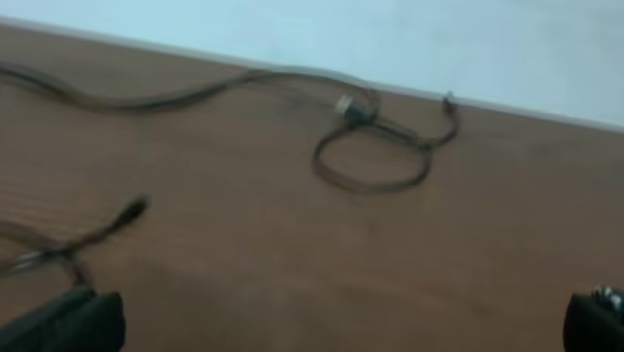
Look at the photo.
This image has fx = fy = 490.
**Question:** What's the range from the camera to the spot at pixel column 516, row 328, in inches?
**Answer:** ~12.7 inches

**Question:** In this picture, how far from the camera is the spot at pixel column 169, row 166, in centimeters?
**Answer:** ~41.5 centimeters

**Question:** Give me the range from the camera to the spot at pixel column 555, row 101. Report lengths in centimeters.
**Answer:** ~61.0 centimeters

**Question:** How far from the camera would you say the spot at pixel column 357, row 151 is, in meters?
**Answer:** ~0.480 meters

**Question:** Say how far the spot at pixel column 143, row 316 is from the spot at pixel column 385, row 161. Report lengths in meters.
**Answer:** ~0.263 meters

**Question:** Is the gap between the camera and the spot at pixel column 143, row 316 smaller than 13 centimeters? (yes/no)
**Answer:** no

